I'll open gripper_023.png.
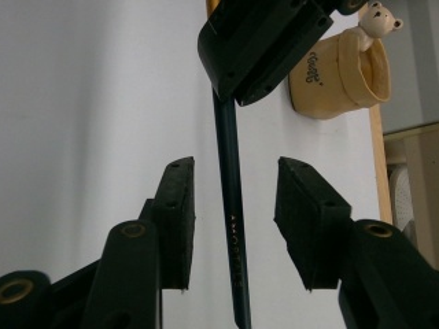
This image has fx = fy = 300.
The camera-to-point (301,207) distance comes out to 8.4 centimeters.
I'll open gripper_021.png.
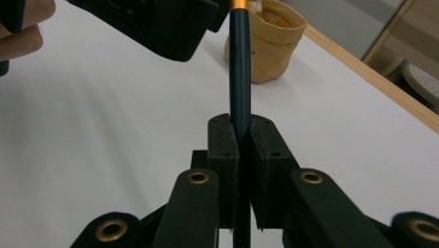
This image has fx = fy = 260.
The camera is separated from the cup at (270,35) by 27.7 centimeters.
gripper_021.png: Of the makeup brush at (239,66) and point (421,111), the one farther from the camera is point (421,111).
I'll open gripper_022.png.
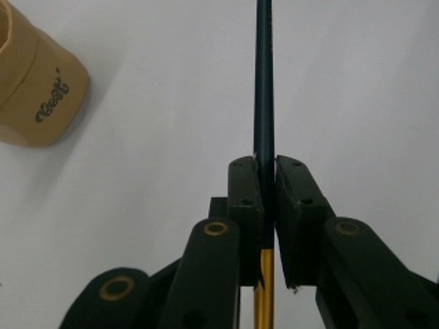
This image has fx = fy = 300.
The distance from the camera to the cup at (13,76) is 18.1 centimeters.
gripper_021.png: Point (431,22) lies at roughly 113.4 centimeters from the camera.
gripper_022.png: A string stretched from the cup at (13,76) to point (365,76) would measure 23.1 centimeters.
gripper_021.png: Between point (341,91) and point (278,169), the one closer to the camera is point (278,169).
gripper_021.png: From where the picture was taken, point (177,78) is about 29.8 centimeters away.
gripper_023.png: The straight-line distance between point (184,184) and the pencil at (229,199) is 2.4 centimeters.
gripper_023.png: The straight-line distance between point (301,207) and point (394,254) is 2.7 centimeters.
